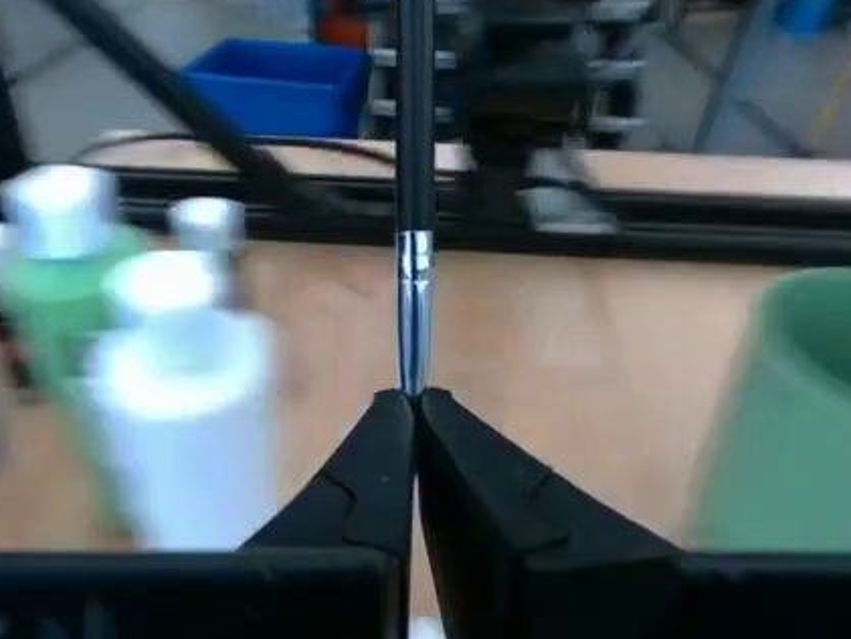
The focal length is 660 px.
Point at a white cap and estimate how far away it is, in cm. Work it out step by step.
Pixel: (61, 199)
Endpoints: (57, 166), (57, 257)
Size in pixels = 257 - 166 = 91 px
Physical size ≈ 3.0 cm
Depth = focal length · physical size / size in pixels = 660 · 3.0 / 91 = 21.8 cm
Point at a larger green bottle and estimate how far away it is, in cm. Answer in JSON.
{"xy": [73, 241], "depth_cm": 21.1}
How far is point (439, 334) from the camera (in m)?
0.40
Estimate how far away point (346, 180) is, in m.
0.52
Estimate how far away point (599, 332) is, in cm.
40.5
